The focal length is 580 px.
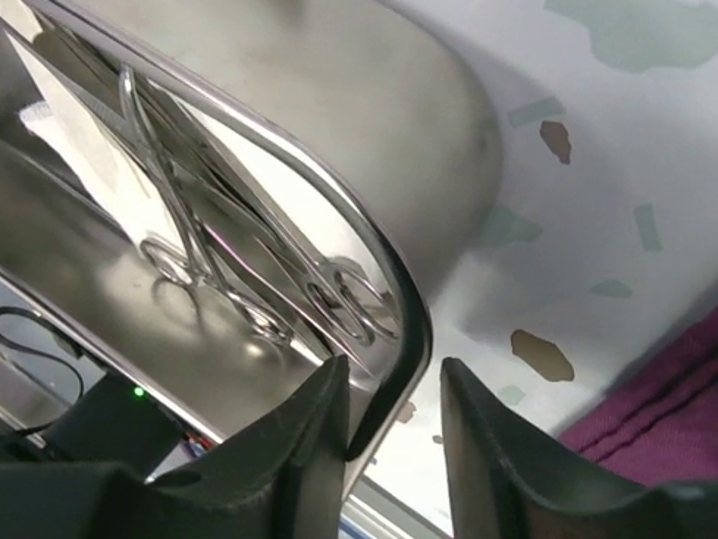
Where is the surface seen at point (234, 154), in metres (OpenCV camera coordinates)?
(-0.030, -0.027, 0.143)

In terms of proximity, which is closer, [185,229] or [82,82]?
[82,82]

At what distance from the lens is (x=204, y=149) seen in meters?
0.15

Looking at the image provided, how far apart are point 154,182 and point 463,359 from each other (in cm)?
10.2

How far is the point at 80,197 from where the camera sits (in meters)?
0.23

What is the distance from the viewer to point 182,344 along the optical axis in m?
0.21

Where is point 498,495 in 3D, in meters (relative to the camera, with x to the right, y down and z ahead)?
(0.016, 0.025, 0.062)

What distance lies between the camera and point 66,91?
6.37 inches

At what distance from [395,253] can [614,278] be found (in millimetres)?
53

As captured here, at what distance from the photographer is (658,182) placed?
94 millimetres

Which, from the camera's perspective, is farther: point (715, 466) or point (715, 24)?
point (715, 466)

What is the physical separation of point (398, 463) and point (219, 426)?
0.09m

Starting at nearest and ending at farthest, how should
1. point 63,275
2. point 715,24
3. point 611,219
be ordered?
point 715,24
point 611,219
point 63,275

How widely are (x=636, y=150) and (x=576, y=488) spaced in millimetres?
57

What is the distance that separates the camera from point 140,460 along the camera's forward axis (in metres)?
0.34

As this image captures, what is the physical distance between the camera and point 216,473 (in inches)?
2.94

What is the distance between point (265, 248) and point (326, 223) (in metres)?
0.04

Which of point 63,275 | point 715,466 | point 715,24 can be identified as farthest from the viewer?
point 63,275

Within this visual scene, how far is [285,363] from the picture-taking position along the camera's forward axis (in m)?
0.21

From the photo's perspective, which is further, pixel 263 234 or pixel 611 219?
pixel 263 234

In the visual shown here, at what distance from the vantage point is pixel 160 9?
9.1 cm

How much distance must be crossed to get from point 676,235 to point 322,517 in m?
0.08

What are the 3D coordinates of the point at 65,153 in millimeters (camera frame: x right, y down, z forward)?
(-91, -36, 188)
